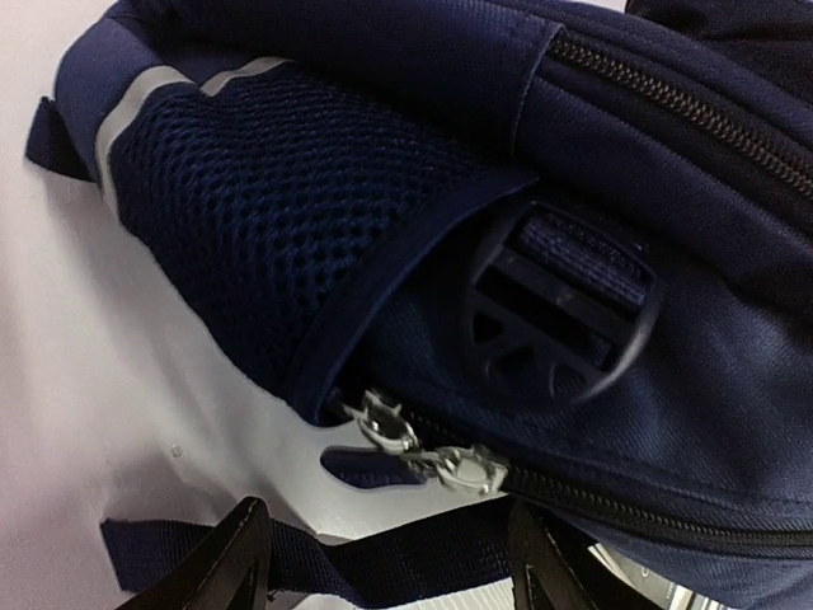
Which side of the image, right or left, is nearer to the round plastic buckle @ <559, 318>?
right
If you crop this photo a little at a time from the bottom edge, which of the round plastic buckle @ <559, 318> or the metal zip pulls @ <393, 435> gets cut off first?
the metal zip pulls
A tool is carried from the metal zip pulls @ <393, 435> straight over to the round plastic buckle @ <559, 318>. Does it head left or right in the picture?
right
